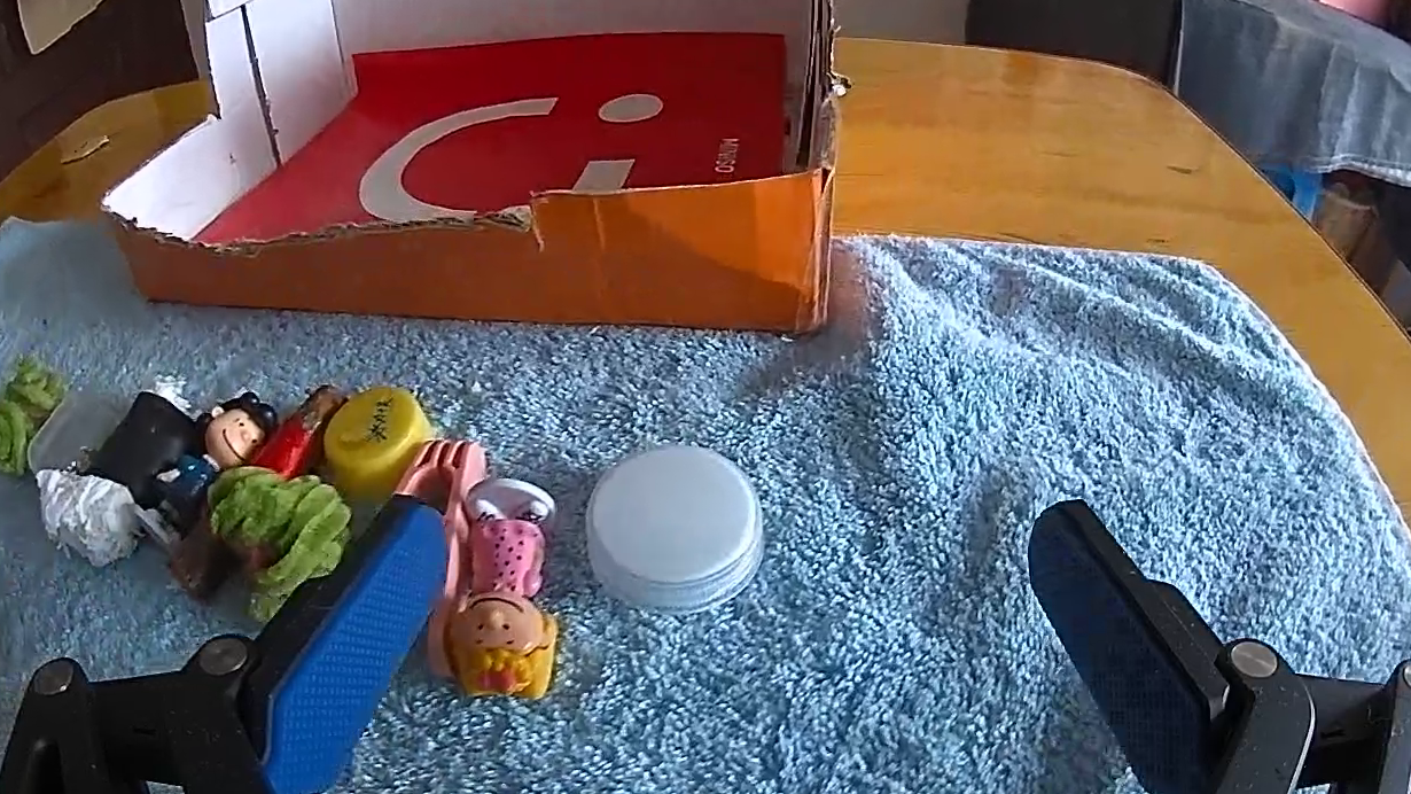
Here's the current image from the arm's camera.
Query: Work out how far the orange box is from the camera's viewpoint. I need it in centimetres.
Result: 18.8 cm
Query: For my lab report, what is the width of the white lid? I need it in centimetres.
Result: 3.7 cm
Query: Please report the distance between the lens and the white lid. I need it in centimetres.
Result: 14.7 cm
